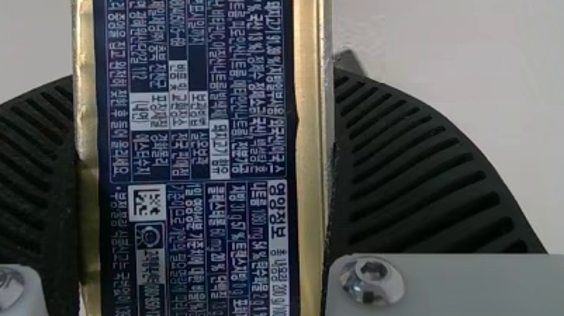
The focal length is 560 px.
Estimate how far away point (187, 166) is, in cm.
9.4
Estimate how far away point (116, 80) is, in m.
0.093
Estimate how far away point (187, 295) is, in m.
0.094
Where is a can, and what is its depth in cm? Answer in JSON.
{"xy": [201, 20], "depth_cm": 9.4}
